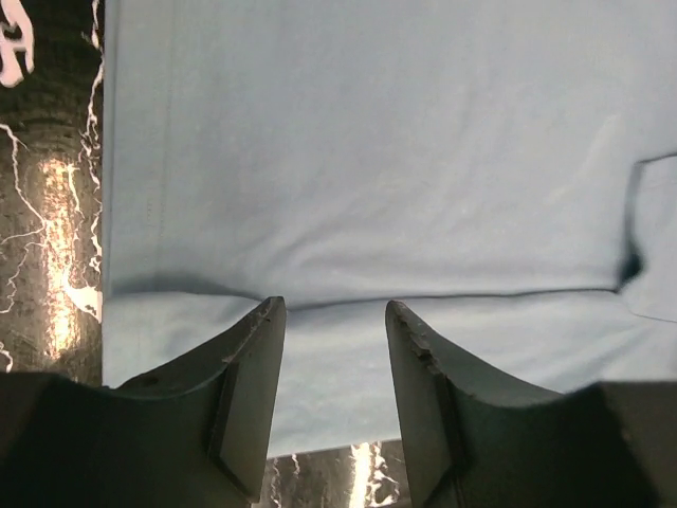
In this image, is the spot at pixel (x=659, y=186) over 600 millimetres away from the camera? Yes or no?
no

For the log: distance between the spot at pixel (x=251, y=121) and the spot at pixel (x=91, y=430) (millimeters)?
196 millimetres

Estimate the camera's range to the spot at pixel (x=274, y=326). Measure in millimeters.
132 millimetres

How much distance separates the camera from the spot at pixel (x=636, y=193) (millimeters)?
336 millimetres

Check which of the spot at pixel (x=78, y=72) and the spot at pixel (x=91, y=430) is farther from the camera.
the spot at pixel (x=78, y=72)

Is the camera more than 90 millimetres away from the spot at pixel (x=184, y=105)? Yes or no?
yes

what depth is the spot at pixel (x=251, y=121) at
Measure in millimeters.
215 millimetres

